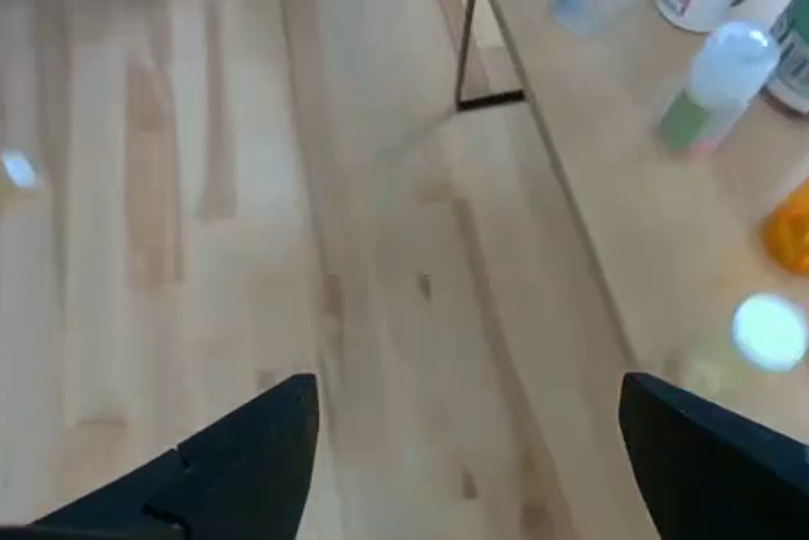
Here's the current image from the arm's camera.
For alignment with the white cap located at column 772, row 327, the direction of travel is right.
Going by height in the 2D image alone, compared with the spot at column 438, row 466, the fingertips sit higher.
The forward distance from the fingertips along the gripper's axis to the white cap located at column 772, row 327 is 91 millimeters.
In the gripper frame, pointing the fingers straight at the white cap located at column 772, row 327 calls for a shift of 110 millimeters right and 23 millimeters down.
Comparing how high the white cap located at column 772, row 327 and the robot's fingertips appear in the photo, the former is higher.
